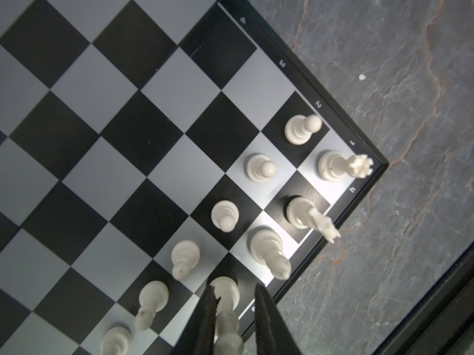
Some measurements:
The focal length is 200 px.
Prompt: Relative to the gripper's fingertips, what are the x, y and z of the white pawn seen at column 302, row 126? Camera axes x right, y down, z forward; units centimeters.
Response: (3.5, -7.8, 1.0)

